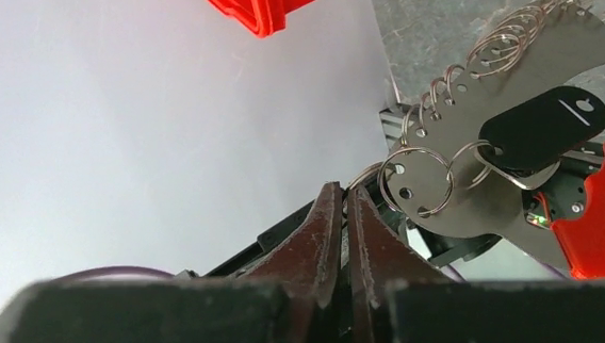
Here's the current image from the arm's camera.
Tell me how far into the scene the surface at [3, 75] sits, measured from the camera.
a. 119.5 centimetres
b. 58.8 centimetres
Answer:
b
Tell me the distance from the viewpoint to the surface at [271, 191].
a. 76.2 centimetres
b. 45.2 centimetres
Answer:
a
depth of the surface at [413, 166]
a. 1.7 centimetres
b. 7.7 centimetres
c. 16.3 centimetres
d. 3.6 centimetres
Answer:
c
Give me the range from the camera to the surface at [562, 332]. Measure in centimeters.
Answer:
3.1 centimetres.
